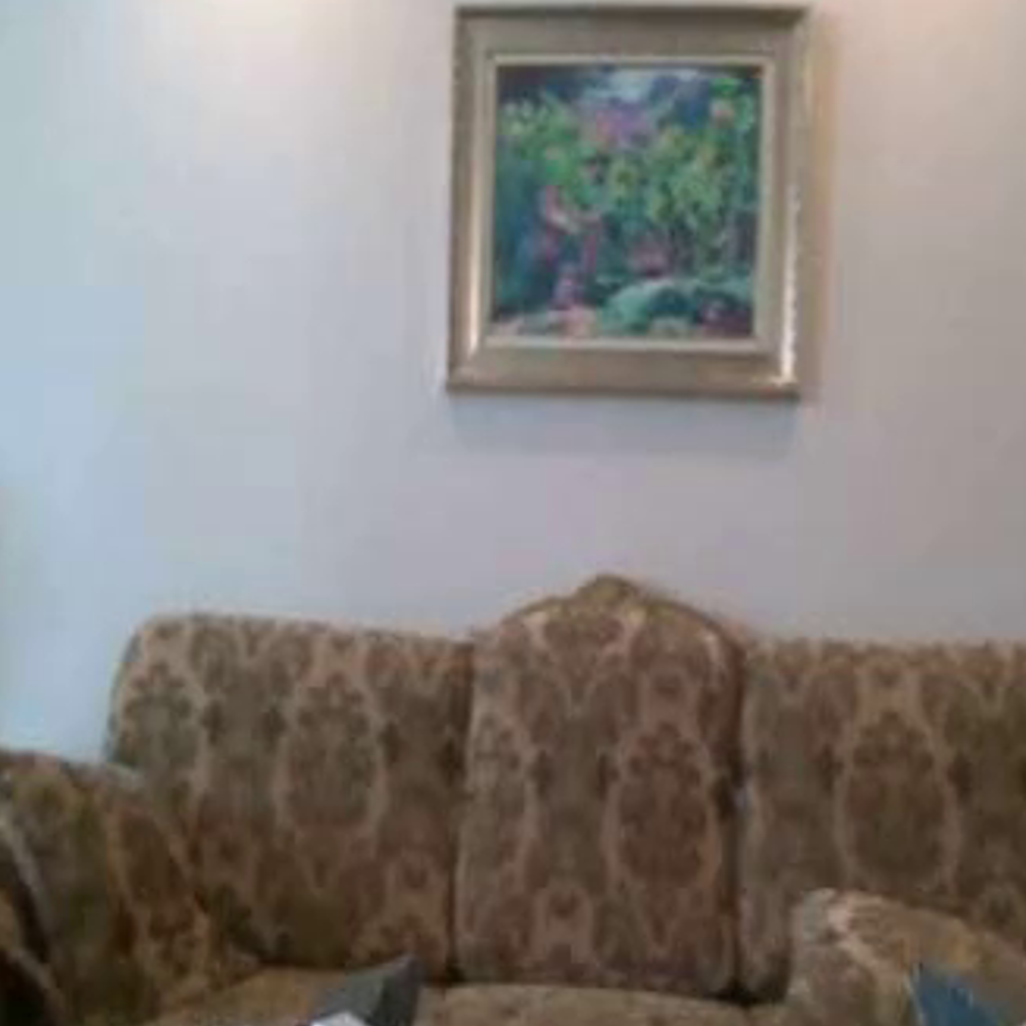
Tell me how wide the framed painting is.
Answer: 0.78 m
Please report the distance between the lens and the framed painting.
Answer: 2.26 m
